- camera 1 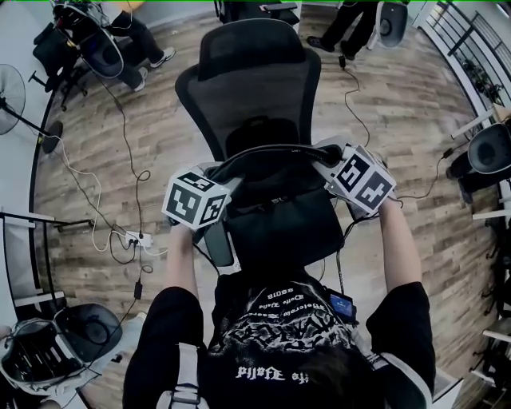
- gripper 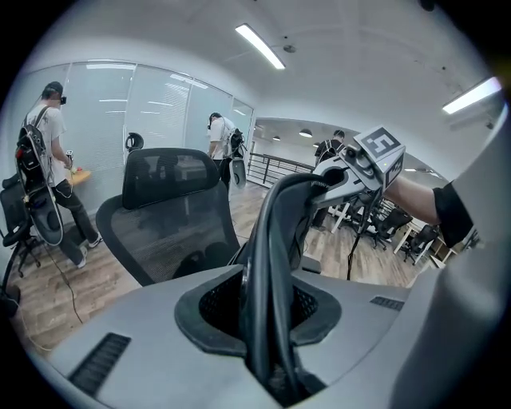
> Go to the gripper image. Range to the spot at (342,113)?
2.11 metres.
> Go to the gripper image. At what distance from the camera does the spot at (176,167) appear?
0.38 metres.
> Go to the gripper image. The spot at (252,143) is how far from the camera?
4.07 metres.
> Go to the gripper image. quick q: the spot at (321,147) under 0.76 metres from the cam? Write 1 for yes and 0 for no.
0
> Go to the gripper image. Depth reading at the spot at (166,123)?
1.66 metres.
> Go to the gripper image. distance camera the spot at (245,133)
3.41 metres.
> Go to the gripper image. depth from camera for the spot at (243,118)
3.09 metres.
